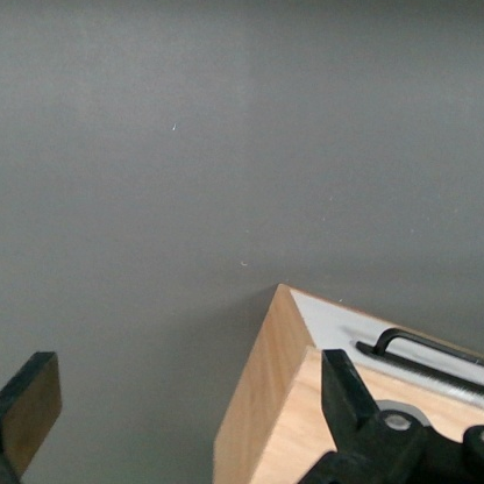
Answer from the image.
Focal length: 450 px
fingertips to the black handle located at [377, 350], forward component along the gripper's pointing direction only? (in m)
In the gripper's forward direction, the gap from the tips to the black handle located at [377, 350] measures 0.291 m.

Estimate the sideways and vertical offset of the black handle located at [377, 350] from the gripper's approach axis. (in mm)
The sideways and vertical offset from the gripper's axis to the black handle located at [377, 350] is 172 mm right and 109 mm down.

